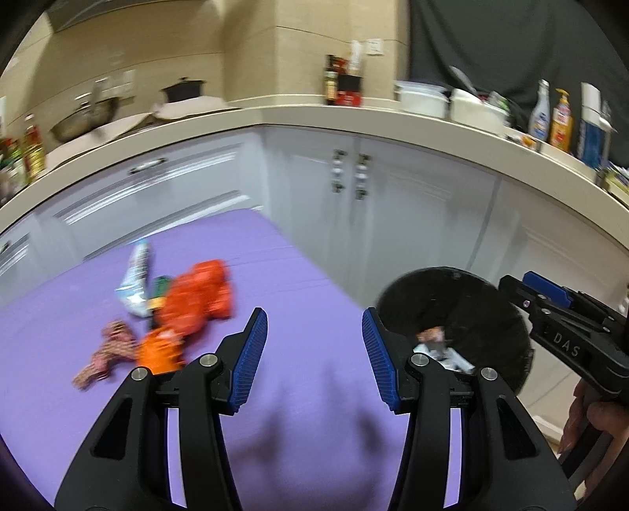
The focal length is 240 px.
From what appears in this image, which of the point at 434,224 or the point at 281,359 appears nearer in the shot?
the point at 281,359

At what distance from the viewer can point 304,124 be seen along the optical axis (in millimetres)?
612

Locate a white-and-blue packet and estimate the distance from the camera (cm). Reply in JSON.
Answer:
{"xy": [135, 281], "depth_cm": 22.4}

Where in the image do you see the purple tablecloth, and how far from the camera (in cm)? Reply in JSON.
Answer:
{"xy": [298, 315], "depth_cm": 23.2}

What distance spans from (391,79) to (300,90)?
1.372 ft

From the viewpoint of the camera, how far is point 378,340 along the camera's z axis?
0.09 m

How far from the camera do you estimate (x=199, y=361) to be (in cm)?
7.3

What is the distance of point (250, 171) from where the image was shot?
81.9cm

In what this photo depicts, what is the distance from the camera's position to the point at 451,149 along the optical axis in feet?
1.22

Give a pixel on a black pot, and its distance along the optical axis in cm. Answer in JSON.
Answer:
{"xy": [182, 89], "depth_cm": 67.4}

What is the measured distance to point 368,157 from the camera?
0.54m

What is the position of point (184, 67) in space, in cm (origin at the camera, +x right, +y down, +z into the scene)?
(-66.7, -94.5, 81.7)

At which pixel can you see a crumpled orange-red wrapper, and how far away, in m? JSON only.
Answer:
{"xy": [198, 301], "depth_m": 0.186}

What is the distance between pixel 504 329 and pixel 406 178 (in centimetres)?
37.5

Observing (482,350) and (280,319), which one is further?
(482,350)

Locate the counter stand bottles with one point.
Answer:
(560, 120)

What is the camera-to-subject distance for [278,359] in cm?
19.0

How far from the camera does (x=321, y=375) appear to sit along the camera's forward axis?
17.8 cm

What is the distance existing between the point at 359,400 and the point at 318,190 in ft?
2.08

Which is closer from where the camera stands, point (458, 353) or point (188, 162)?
point (458, 353)

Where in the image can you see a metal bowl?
(84,116)

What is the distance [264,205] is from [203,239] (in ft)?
2.05

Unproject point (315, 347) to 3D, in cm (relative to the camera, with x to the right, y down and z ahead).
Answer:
(-0.1, 8.1, 20.1)
